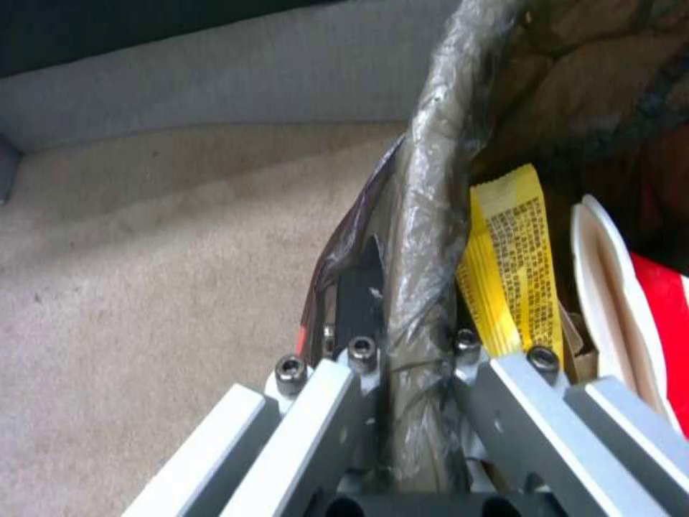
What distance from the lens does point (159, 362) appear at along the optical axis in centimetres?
41.4

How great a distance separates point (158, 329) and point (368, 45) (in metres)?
0.388

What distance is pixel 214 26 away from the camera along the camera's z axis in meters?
0.443

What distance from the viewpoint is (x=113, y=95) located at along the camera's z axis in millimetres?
524

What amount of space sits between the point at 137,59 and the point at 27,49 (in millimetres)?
121

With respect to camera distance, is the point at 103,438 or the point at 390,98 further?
the point at 390,98

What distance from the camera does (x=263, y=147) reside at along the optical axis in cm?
55.1

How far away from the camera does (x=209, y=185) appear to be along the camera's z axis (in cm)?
52.6

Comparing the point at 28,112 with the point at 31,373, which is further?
the point at 28,112

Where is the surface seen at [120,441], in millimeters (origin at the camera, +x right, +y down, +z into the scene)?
(-244, 149, 380)

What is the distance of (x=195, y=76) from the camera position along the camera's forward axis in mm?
504

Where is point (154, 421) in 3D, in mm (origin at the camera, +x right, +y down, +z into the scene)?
(-209, 134, 386)

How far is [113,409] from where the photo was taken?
39.5cm

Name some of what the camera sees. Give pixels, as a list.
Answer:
- yellow wrapper (514,266)
- red-and-white cup (646,302)

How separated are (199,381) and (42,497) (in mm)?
176

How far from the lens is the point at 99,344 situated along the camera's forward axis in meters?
0.432

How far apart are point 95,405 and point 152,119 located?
0.340 meters
